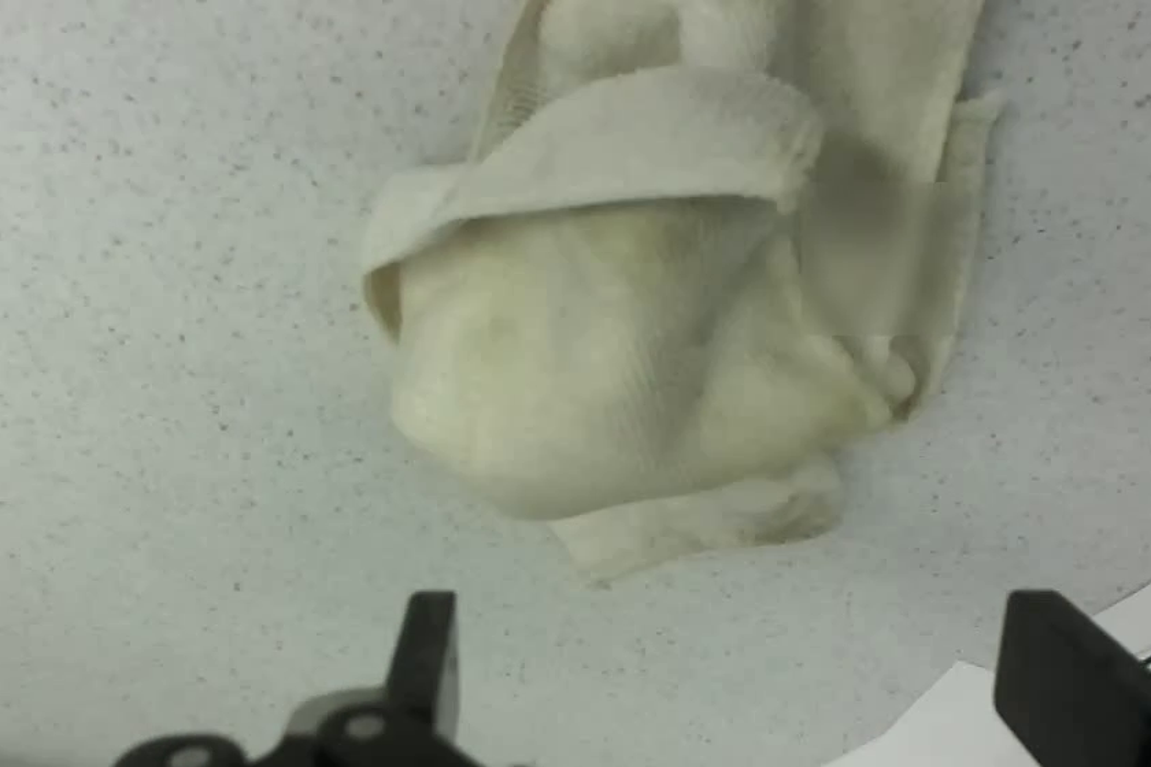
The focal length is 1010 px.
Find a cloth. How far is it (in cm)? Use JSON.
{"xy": [606, 356], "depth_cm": 22.0}
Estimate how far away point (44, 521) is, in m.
0.347
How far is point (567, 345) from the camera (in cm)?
22.2
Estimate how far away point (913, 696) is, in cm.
40.6
